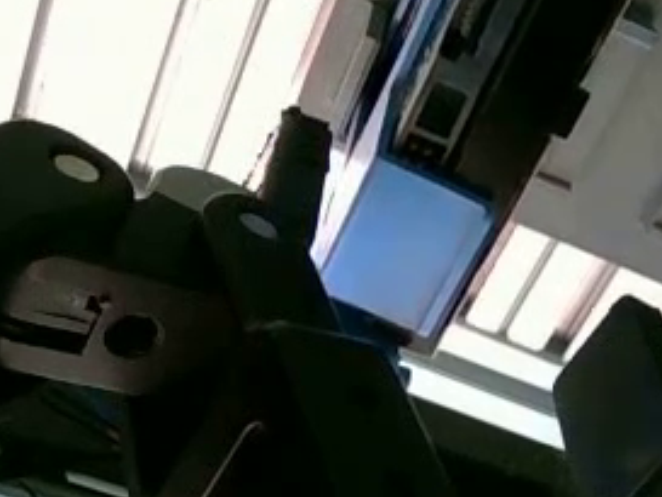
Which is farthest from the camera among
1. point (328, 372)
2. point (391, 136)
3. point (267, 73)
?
point (267, 73)

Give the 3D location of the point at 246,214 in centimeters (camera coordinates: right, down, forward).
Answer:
(-1.0, -0.4, 11.6)

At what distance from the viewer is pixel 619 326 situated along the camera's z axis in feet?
0.481

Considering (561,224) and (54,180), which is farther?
(561,224)

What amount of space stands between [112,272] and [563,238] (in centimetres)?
23.9

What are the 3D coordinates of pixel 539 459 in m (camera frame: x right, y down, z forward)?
(0.295, 0.298, 1.322)

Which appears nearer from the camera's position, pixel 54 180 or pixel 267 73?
pixel 54 180

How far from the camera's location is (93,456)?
1.223 meters

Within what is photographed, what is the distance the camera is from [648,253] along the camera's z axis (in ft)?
1.034

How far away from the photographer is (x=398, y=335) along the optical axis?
0.165 metres

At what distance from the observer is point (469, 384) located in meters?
0.352

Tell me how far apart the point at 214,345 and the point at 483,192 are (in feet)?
0.209

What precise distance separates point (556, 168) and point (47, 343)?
0.222m

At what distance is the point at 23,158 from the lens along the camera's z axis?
0.103m

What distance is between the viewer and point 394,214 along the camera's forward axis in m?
0.154

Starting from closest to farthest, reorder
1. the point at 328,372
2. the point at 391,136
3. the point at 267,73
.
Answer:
the point at 328,372, the point at 391,136, the point at 267,73

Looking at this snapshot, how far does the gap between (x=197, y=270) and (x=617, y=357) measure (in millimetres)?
69

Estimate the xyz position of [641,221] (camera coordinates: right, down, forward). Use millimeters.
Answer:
(102, -9, 310)

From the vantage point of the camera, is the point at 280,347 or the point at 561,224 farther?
the point at 561,224

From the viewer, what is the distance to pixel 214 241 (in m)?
0.108

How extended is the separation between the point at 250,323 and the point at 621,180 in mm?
232

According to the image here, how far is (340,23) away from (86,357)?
208mm

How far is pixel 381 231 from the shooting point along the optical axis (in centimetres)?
15.5
